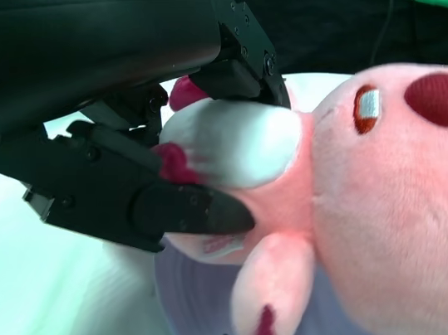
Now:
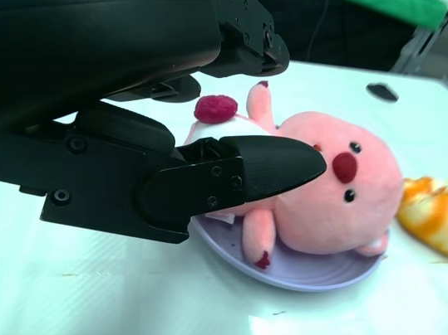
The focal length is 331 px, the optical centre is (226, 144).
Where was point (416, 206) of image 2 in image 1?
out of view
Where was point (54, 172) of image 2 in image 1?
on the gripper
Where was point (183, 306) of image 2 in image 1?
out of view
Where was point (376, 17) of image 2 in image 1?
out of view
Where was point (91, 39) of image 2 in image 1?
on the gripper
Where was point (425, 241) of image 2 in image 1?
out of view
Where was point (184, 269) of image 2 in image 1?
out of view
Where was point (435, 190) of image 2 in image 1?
out of view
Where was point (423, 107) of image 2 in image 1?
out of view
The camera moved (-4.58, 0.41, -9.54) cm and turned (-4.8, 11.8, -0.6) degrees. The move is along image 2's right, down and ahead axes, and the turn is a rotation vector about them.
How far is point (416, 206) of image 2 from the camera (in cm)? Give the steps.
Match in image 1: out of view, so can't triangulate
Depth by eye ≈ 34.9 cm
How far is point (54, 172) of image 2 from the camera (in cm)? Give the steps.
Match in image 1: it moves with the camera, so can't triangulate
Depth by eye ≈ 8.2 cm
